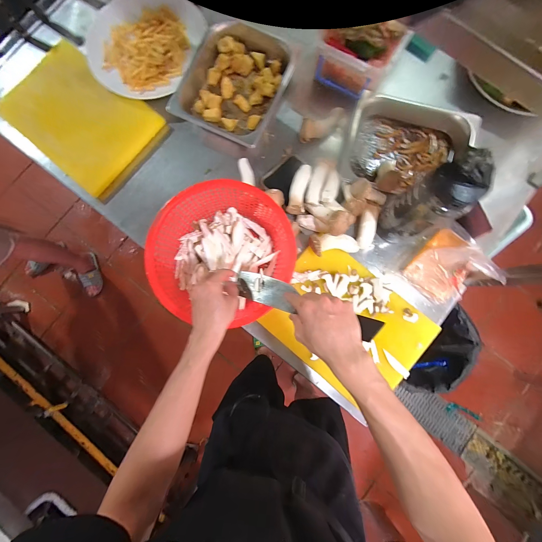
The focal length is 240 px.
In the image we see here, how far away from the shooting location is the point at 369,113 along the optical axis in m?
0.659

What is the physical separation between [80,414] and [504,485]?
7.782ft

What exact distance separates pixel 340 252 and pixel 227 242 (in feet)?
0.985

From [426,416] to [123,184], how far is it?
1831 mm

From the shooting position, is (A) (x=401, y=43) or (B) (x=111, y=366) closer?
(A) (x=401, y=43)

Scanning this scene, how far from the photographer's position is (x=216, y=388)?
1.236 m

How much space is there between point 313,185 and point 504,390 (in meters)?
1.842

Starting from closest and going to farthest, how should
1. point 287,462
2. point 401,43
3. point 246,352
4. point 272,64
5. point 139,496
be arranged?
point 139,496
point 287,462
point 401,43
point 272,64
point 246,352

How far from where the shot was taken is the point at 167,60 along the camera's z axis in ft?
2.249

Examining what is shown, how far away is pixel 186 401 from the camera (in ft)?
1.175

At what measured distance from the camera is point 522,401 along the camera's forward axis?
1.367 m

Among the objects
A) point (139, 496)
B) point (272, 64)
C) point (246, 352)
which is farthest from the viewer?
point (246, 352)

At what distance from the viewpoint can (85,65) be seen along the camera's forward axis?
72.3 cm

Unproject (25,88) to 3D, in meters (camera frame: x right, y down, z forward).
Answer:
(-0.723, -0.538, 0.698)

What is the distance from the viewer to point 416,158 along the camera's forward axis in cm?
67.0

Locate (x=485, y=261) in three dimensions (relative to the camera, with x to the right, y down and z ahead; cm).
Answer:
(50.3, -2.2, 55.5)

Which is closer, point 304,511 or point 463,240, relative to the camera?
point 304,511

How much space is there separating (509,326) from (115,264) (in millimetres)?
2409

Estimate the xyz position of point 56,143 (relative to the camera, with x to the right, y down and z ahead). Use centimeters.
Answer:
(-59.1, -35.0, 65.3)

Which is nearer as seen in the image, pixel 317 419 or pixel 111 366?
pixel 317 419

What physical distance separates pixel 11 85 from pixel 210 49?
0.646 m

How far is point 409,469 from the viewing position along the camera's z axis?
0.271 meters

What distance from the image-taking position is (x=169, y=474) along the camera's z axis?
0.343m
